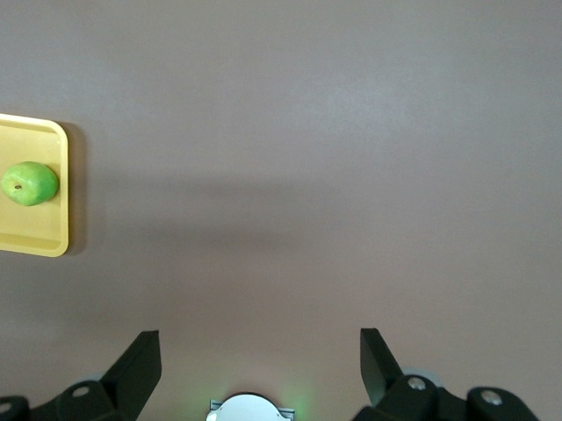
The estimated depth of the surface at (211, 208) from the camera is 0.655 m.
As the crow flies, the surface at (343, 146) to the surface at (414, 242) is 0.226 m.
From the viewpoint of this photo, the surface at (61, 179) is 0.626 m away.
The surface at (287, 154) and the surface at (502, 394) differ in depth, and the closer of them is the surface at (502, 394).
The Euclidean distance from the surface at (502, 394) to the surface at (287, 154) measures 0.552 m.
The depth of the surface at (343, 146) is 0.611 m.
In camera coordinates, the surface at (382, 159) has a depth of 0.611 m.
From where the picture was taken, the surface at (414, 242) is about 0.641 m away.
